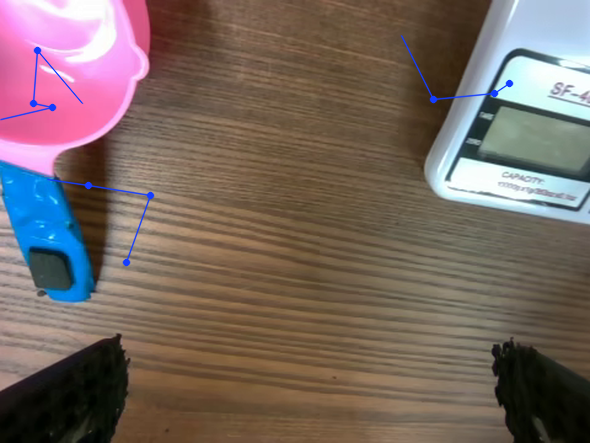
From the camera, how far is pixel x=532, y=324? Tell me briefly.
Roughly 22.7 cm from the viewpoint.
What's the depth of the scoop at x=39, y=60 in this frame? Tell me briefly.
Somewhere near 14.0 cm.
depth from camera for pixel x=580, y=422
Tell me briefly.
Estimated at 6.6 cm.
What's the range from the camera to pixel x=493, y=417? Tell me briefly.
27.4 cm.
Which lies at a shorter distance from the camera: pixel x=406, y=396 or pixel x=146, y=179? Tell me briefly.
Pixel x=146, y=179.
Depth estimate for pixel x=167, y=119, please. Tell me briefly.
About 15.9 cm from the camera.
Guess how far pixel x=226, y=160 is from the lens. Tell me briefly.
Looks like 16.8 cm.
